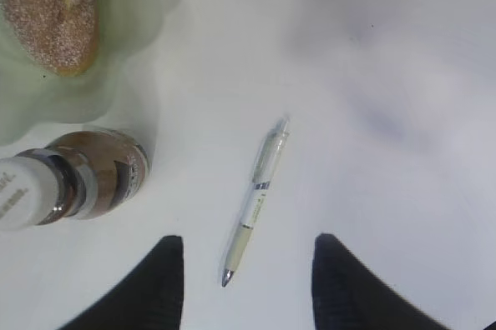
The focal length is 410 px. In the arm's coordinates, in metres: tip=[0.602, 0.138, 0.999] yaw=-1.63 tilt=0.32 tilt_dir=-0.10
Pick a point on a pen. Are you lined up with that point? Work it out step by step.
Pen: pixel (255, 202)
Where the gripper would land: (240, 180)
Error right in the image ≈ 0.013 m
Error up in the image ≈ -0.017 m
Image right, in the arm's axes = (cos(yaw), sin(yaw)) = (cos(-1.63), sin(-1.63)) = (-0.059, -0.998)
Image up, in the arm's axes = (-sin(yaw), cos(yaw)) = (0.998, -0.059)
Move = error right × image right + error up × image up = 0.013 × (-0.059, -0.998) + (-0.017) × (0.998, -0.059) = (-0.018, -0.012) m
Target = tip + move = (0.602, 0.138) + (-0.018, -0.012) = (0.584, 0.126) m
Distance to move = √((-0.018)² + (-0.012)²) = 0.022 m
Lined up (within 0.02 m)? 0.022 ≥ 0.02, so no
